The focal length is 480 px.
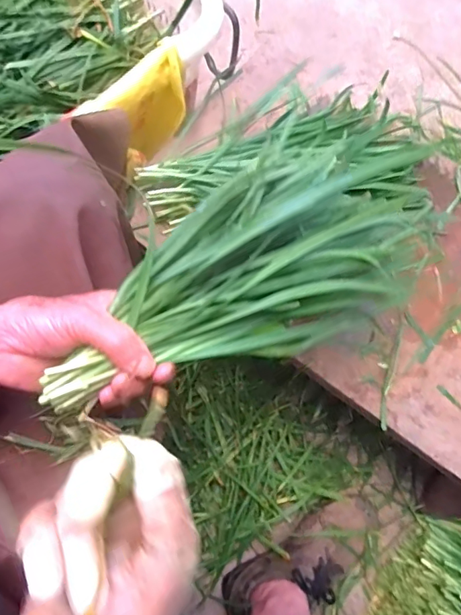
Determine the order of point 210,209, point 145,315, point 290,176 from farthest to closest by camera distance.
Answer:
point 290,176
point 210,209
point 145,315

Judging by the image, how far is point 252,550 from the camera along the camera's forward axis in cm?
72.0

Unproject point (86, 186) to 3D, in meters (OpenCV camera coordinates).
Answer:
(-0.129, -0.107, 0.445)

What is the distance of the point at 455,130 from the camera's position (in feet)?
3.438

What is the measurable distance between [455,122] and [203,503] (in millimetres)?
941

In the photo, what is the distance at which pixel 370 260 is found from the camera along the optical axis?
0.414 meters

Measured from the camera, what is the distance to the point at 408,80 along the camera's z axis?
1.060m

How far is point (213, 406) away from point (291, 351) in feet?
1.298

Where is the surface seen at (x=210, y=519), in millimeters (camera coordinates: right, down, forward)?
(-30, 332, 728)

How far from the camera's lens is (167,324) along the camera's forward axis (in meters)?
0.356

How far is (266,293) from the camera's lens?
0.374 metres

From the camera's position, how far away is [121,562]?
218 mm

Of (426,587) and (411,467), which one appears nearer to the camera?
(426,587)

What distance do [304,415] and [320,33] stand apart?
90.3 cm

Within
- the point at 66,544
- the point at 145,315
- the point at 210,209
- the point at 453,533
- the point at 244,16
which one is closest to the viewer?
the point at 66,544

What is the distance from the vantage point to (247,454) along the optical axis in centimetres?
73.1

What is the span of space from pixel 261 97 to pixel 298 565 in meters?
0.660

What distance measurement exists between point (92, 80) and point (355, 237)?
446mm

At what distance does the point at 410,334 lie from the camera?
1.865ft

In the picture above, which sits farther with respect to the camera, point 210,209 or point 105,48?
point 105,48

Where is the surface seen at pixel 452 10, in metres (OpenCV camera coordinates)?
(0.503, -0.665, 1.108)

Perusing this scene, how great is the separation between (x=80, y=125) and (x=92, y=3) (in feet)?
0.924

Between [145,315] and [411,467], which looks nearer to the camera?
[145,315]
